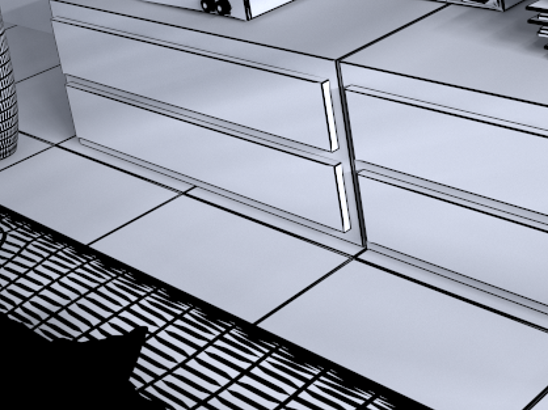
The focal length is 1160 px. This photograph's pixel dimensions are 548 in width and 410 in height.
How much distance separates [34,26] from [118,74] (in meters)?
1.59

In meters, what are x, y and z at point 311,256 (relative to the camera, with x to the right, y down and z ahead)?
(0.08, 0.11, 2.65)

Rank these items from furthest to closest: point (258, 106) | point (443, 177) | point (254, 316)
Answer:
point (258, 106), point (254, 316), point (443, 177)

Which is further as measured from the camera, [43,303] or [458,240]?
[458,240]

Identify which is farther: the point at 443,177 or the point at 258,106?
the point at 258,106

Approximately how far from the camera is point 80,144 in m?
3.42

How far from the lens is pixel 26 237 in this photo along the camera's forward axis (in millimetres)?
1715

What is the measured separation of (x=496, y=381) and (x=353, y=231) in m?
0.59

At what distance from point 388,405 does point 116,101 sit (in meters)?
2.01

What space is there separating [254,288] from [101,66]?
2.89ft

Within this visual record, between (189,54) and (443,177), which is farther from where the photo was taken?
(189,54)

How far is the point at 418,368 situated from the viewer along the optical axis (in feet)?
7.30

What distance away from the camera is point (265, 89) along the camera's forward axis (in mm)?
2620

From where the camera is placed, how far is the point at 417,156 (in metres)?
2.34

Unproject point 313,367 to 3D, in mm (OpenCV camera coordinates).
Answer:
(45, 174, 1330)

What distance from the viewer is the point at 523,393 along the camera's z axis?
6.93 ft

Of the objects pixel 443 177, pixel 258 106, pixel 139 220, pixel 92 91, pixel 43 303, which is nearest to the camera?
pixel 43 303

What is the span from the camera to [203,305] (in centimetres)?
148

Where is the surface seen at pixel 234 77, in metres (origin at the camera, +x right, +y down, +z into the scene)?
(-0.09, -0.29, 2.69)

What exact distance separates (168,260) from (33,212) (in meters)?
0.52

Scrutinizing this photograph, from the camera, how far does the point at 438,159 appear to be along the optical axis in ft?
7.55

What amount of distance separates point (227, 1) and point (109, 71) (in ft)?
1.58

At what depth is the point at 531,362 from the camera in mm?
2185
